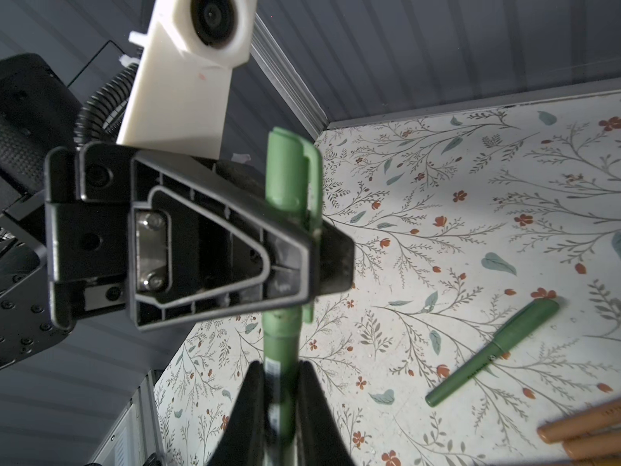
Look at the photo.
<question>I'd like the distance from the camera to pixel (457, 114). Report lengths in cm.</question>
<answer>43.4 centimetres.</answer>
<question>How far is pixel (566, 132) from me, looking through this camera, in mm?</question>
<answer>323 millimetres.</answer>
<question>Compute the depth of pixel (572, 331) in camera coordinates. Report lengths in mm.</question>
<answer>239 millimetres.</answer>
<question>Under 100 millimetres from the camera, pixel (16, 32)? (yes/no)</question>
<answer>No.</answer>
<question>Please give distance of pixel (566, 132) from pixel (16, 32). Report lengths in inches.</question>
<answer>29.9 inches.</answer>
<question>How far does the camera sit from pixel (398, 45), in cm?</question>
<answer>45.9 centimetres.</answer>
